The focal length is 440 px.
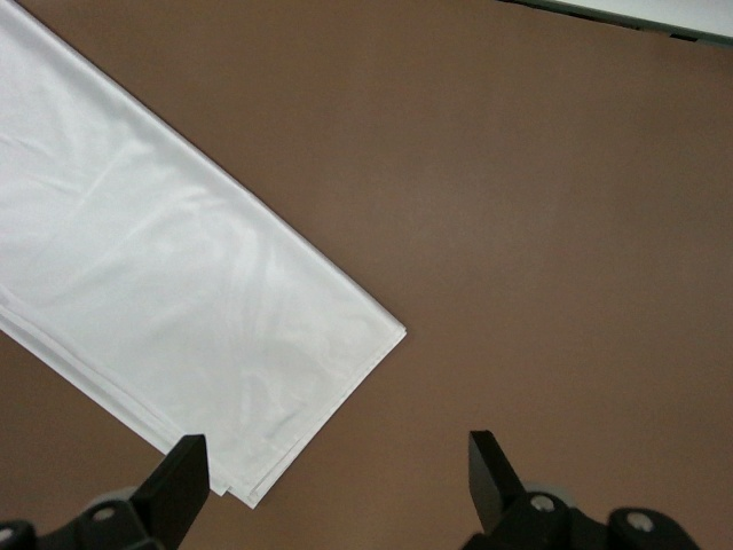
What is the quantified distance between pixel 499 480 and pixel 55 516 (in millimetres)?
754

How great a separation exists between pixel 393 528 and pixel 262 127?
23.65 inches

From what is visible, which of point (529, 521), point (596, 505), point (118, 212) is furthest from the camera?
point (596, 505)

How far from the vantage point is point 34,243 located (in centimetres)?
59.5

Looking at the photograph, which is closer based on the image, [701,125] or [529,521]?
[529,521]

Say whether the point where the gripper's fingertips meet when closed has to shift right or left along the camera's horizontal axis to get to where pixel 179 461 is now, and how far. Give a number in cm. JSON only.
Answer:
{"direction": "left", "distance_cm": 4.4}

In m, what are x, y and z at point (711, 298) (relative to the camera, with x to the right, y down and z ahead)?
(0.497, 0.031, 0.637)

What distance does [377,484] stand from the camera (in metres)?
0.639

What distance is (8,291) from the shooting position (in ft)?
1.955

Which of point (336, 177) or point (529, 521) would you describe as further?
point (336, 177)

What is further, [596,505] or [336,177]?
[596,505]

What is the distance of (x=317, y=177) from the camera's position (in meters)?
0.607

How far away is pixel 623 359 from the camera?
2.095 ft

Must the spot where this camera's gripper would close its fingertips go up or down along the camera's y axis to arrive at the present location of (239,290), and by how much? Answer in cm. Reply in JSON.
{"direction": "up", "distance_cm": 4.1}

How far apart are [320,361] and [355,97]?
0.366 m

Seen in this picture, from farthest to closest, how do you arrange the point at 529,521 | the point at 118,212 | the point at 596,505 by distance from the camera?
the point at 596,505
the point at 118,212
the point at 529,521

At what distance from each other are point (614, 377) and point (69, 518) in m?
0.807

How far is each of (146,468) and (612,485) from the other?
0.678 meters

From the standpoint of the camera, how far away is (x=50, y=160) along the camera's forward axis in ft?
1.930

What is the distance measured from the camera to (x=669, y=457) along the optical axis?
0.651 m

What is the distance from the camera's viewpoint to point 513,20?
603 mm

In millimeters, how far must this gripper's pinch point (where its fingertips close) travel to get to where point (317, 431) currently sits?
497

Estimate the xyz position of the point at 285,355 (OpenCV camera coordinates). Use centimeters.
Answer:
(-11.6, 11.0, 61.8)

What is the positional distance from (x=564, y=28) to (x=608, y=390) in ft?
1.692

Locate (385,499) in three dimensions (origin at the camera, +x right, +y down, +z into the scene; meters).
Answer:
(0.023, 0.323, 0.641)

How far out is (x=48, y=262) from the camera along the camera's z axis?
59.7cm

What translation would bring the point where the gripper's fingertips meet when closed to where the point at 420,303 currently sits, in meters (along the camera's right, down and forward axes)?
(0.083, -0.023, 0.460)
